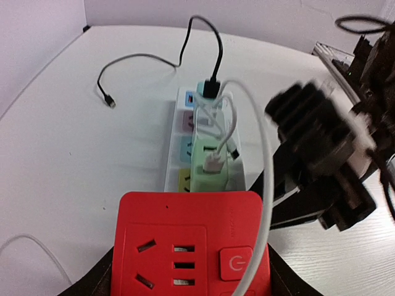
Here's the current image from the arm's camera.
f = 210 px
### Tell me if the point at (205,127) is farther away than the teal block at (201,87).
no

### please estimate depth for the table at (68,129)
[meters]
0.261 meters

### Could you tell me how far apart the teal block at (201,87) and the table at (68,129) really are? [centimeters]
19.2 centimeters

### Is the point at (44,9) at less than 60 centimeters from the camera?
yes

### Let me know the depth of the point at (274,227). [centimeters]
14.2 centimeters

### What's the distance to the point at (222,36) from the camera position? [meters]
0.516 meters

